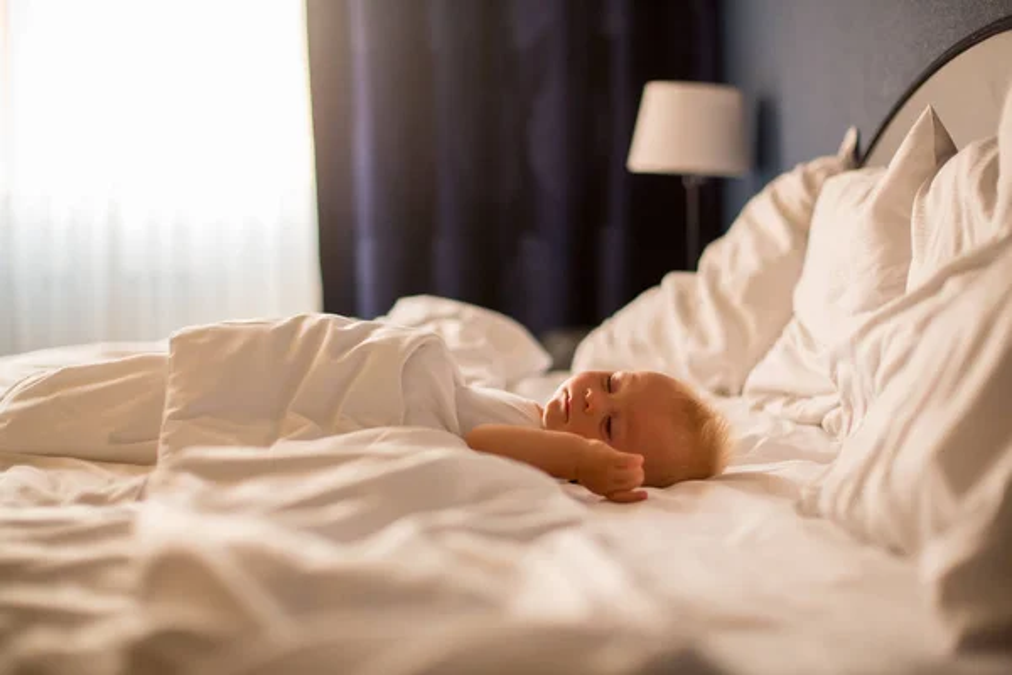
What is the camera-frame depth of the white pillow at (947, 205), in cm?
128.4
